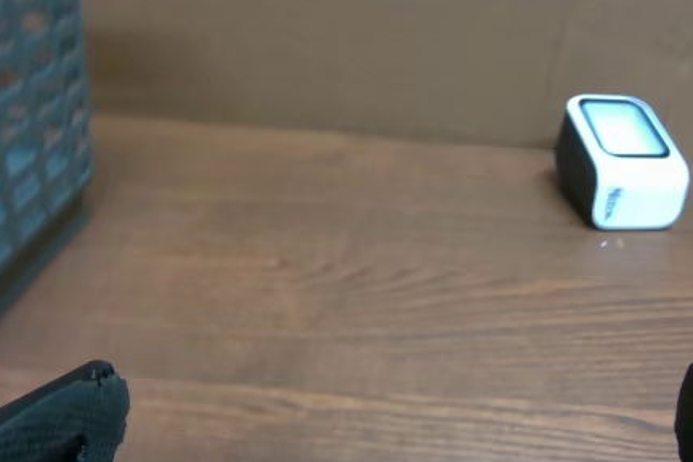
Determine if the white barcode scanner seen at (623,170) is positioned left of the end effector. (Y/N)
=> N
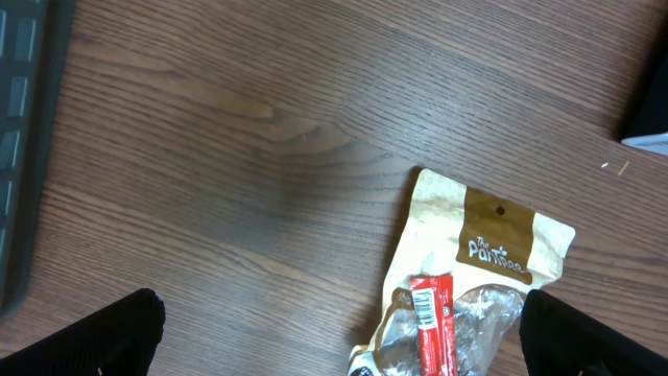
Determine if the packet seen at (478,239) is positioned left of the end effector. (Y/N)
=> N
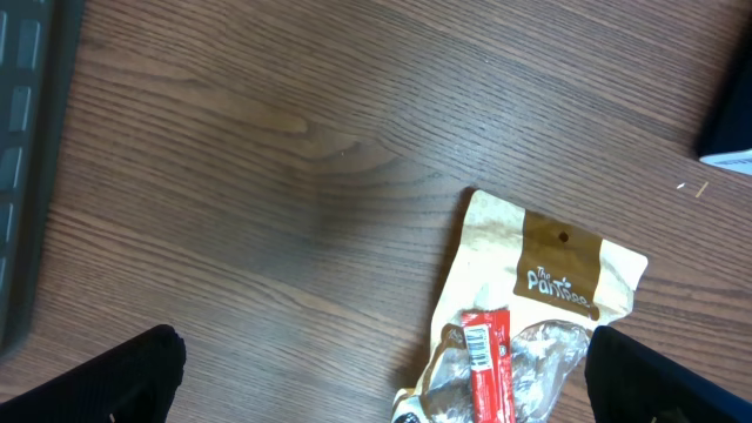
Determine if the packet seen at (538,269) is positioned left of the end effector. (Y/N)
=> N
